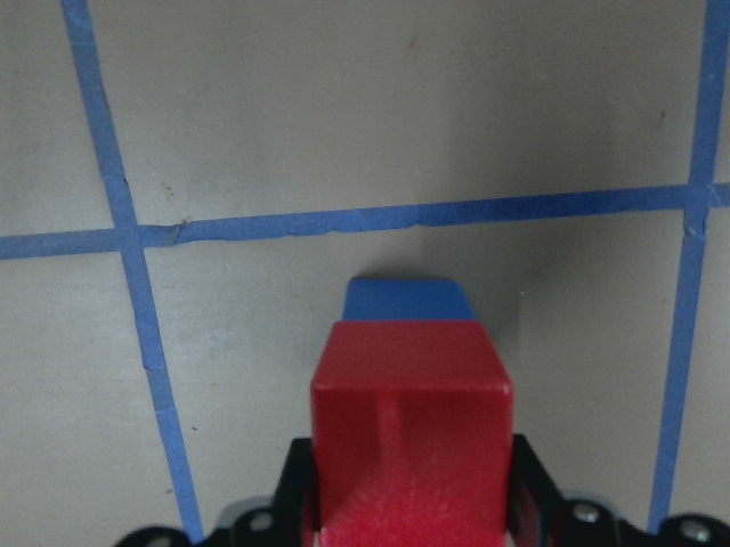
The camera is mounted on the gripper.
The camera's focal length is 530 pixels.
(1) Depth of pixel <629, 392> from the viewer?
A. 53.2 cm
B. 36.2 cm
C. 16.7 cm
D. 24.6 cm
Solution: D
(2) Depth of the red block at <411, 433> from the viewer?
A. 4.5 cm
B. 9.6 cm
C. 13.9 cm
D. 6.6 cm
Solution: C
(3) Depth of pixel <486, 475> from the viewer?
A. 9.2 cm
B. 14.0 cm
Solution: B
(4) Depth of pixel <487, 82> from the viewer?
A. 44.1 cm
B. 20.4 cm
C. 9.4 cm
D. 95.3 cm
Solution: B
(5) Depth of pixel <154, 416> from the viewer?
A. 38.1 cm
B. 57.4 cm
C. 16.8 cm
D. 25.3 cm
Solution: D
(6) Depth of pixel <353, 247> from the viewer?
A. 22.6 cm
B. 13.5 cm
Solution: A
